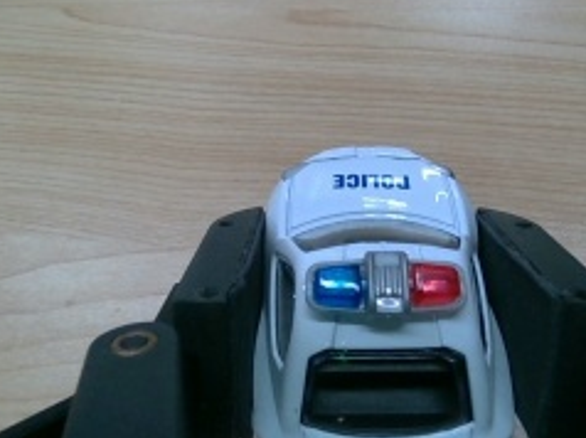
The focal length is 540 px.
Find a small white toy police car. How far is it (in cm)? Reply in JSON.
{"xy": [385, 399], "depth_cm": 7.6}
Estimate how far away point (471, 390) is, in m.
0.08
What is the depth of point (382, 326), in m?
0.08
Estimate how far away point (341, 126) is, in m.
0.17
